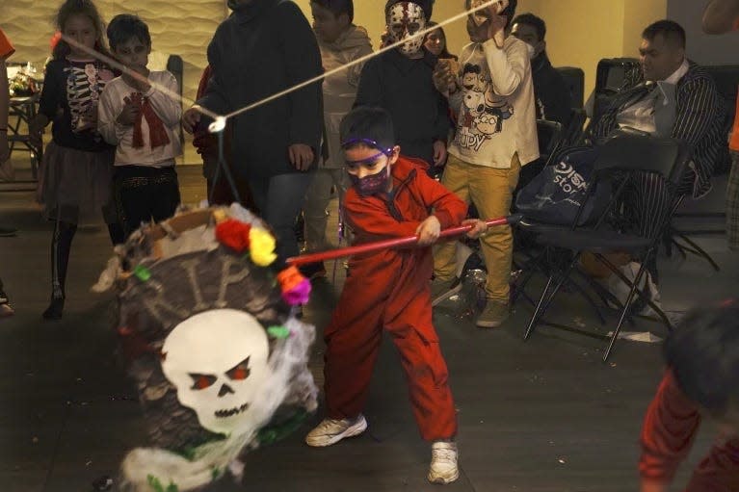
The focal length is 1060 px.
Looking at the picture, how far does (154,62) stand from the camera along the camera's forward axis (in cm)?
970

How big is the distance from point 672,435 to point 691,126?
3236mm

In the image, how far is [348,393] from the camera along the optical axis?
335cm

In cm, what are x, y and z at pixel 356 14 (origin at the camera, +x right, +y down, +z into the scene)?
(-11, -205, 942)

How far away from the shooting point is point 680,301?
17.0 ft

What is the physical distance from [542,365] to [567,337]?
402mm

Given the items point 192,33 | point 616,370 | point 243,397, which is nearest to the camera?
point 243,397

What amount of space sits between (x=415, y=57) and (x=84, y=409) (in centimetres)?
212

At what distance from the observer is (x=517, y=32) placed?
6.09 m

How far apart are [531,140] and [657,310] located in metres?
0.91

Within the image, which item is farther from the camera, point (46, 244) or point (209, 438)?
point (46, 244)

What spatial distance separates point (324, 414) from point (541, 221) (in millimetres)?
1581

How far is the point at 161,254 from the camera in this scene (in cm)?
240

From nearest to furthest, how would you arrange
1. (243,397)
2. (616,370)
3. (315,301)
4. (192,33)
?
(243,397)
(616,370)
(315,301)
(192,33)

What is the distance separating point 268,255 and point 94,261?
4.05m

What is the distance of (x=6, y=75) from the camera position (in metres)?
4.46

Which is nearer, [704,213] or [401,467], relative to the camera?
[401,467]

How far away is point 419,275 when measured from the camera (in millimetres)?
3217

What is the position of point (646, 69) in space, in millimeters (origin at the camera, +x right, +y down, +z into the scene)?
(1318, -841, 5074)

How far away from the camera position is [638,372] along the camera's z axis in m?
4.13

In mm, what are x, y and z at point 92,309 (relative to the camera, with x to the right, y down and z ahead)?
(-1314, 302, 5059)

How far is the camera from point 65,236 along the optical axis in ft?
16.1
